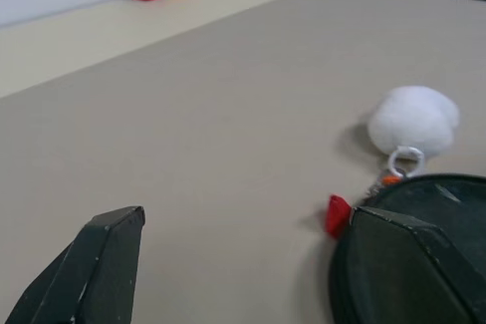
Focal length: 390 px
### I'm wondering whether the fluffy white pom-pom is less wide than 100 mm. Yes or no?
Yes.

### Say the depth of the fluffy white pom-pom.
262 mm.

